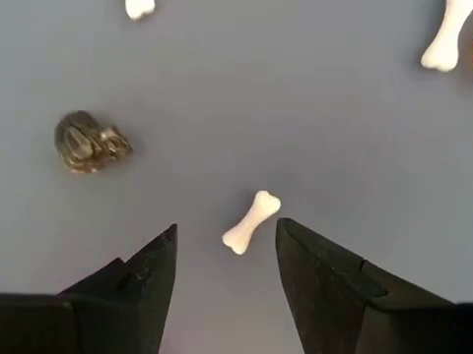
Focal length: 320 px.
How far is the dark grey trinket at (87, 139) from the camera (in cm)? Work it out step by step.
Actual size ≈ 2.1 cm
Endpoints: (58, 152), (118, 127)
Size in the image = √((118 - 58)² + (152 - 127)²) = 65 px
Distance = focal length · actual size / size in the image = 320 · 2.1 / 65 = 10.3 cm
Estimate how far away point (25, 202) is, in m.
0.123
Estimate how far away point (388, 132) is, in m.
0.106
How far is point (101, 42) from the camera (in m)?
0.107
